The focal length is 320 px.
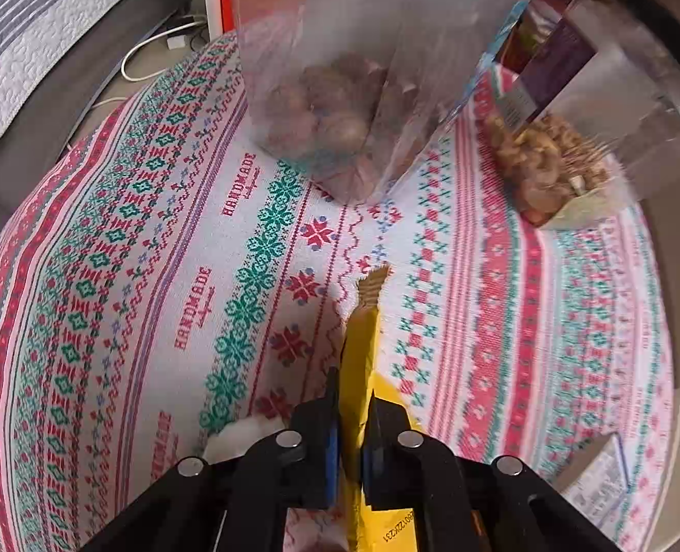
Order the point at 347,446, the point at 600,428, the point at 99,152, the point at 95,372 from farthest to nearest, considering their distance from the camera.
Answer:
the point at 99,152, the point at 600,428, the point at 95,372, the point at 347,446

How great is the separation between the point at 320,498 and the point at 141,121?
0.246 metres

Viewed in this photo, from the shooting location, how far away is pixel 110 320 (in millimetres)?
128

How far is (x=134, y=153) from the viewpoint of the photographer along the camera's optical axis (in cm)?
16.8

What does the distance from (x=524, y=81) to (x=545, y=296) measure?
0.137 m

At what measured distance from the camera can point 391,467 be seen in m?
0.069

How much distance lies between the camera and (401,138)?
0.129 metres

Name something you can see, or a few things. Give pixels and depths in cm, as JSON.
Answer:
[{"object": "white crumpled scrap", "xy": [243, 436], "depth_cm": 11.5}, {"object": "patterned tablecloth", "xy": [150, 268], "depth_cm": 14.1}, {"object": "yellow wrapper", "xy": [367, 396], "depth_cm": 8.5}]

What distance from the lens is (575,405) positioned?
0.144 meters

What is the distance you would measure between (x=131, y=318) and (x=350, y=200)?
126 millimetres

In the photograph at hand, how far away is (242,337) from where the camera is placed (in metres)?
0.135

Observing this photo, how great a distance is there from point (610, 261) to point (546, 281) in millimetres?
86

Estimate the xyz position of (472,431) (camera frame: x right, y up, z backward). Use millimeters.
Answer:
(66, -77, -134)

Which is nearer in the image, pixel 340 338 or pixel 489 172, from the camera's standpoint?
pixel 340 338

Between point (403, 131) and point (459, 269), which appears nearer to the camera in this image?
point (403, 131)

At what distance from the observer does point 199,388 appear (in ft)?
0.409

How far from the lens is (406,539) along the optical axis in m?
0.095

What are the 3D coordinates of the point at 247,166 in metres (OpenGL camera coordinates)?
(-0.052, 0.063, -0.166)
